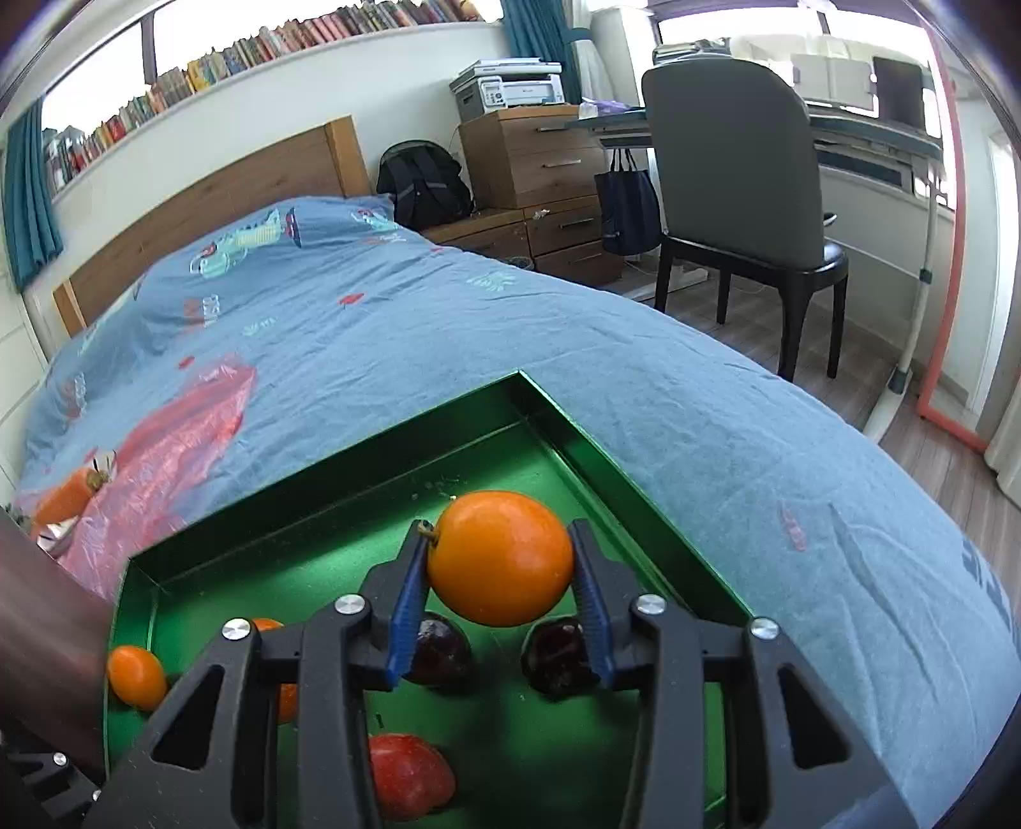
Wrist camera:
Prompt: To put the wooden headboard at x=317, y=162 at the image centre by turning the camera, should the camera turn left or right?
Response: Left

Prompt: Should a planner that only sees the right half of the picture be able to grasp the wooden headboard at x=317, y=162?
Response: No

